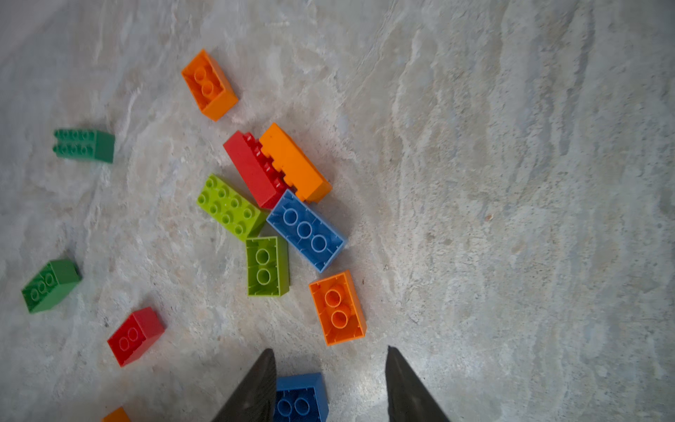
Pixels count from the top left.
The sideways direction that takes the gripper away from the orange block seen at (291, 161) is right.
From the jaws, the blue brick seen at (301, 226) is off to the left as seen in the photo.
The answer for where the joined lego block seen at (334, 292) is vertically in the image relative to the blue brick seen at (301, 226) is down.
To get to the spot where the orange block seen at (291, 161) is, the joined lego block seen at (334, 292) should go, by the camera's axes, 0.034 metres left, 0.099 metres up and 0.005 metres back.
